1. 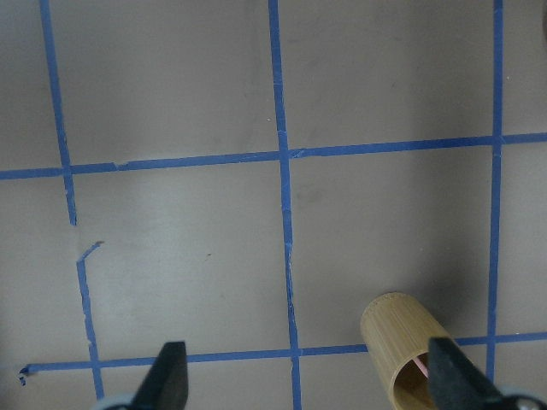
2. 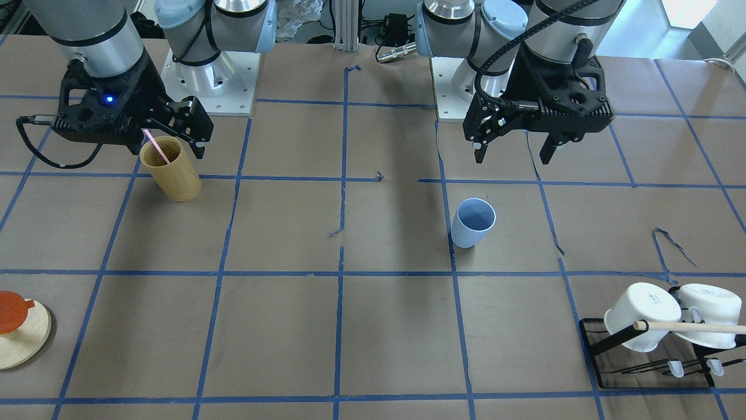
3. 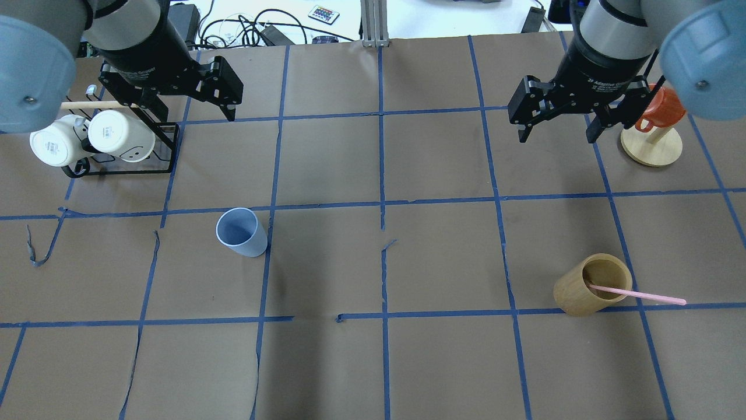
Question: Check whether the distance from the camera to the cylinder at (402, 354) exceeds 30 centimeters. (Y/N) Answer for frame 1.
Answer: Y.

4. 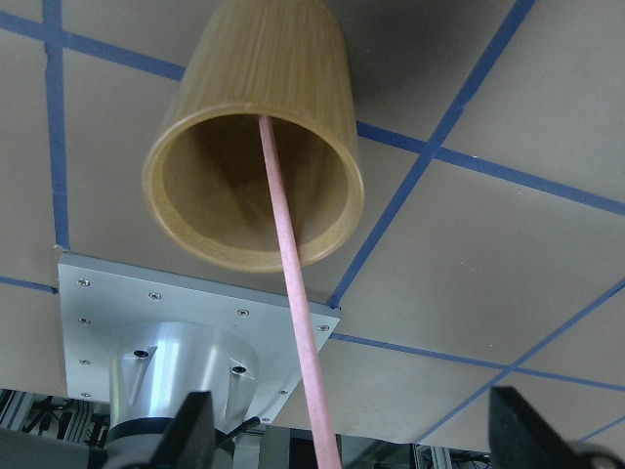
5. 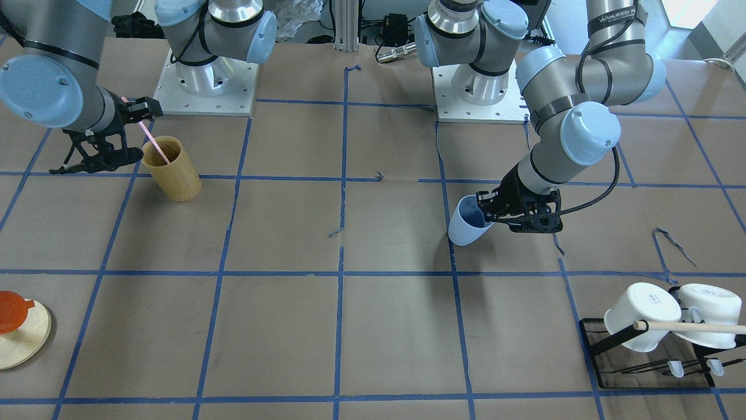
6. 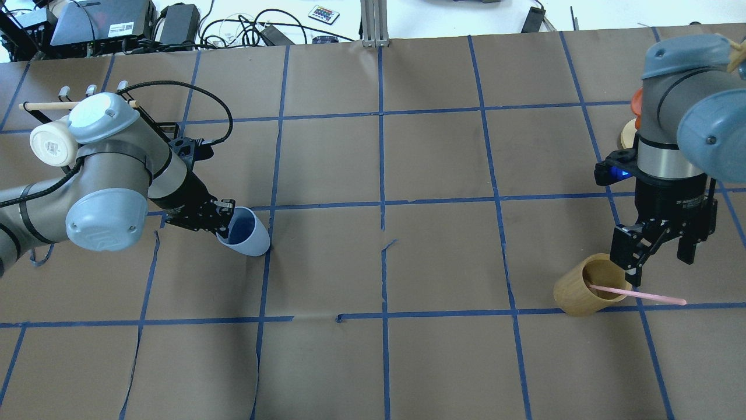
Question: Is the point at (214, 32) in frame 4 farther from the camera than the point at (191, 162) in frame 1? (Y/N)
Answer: N.

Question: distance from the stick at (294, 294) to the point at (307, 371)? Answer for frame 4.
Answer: Approximately 2.9 centimeters.

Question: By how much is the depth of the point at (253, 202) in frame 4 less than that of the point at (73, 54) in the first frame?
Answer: 20.6 centimeters.

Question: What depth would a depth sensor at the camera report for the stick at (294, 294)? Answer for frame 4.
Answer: Approximately 16.9 centimeters.

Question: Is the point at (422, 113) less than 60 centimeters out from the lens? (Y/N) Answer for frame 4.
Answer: Y.

